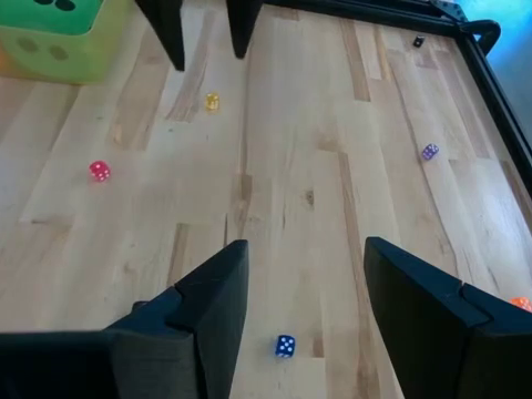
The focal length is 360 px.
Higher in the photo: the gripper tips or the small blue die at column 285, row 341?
The gripper tips
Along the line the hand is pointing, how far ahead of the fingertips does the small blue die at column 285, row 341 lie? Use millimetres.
Approx. 124 mm
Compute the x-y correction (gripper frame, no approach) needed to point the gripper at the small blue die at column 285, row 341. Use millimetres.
Left 6 mm, then down 145 mm
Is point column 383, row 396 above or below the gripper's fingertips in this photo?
Below
